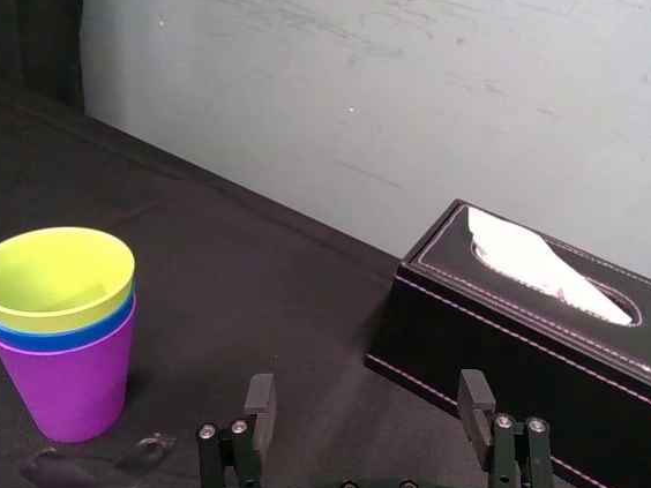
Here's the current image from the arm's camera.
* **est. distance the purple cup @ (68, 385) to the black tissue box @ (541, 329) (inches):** 10
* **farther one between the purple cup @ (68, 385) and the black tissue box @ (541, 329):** black tissue box
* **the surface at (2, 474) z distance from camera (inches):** 9
